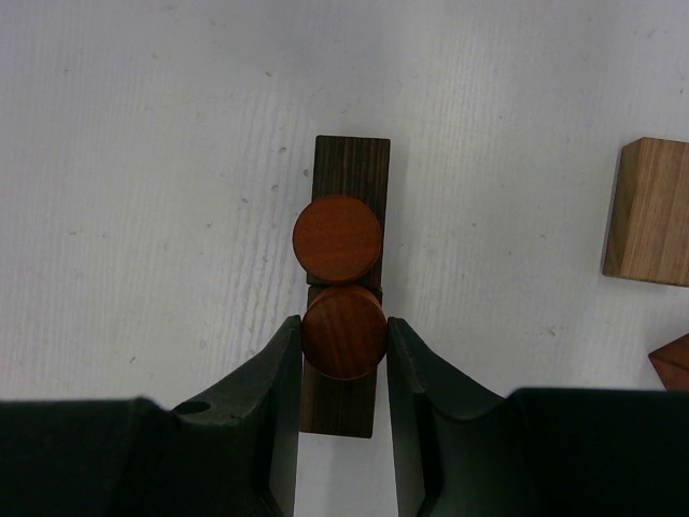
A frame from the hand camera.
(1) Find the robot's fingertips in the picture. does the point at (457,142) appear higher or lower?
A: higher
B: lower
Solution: A: higher
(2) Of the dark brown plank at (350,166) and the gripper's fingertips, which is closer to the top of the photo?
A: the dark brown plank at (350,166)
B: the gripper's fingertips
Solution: A: the dark brown plank at (350,166)
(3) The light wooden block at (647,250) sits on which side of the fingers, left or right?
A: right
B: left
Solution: A: right
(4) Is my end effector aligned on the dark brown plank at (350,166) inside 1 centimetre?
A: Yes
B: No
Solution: B: No
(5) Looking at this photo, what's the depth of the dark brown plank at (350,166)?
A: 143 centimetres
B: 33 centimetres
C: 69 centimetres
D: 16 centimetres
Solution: D: 16 centimetres
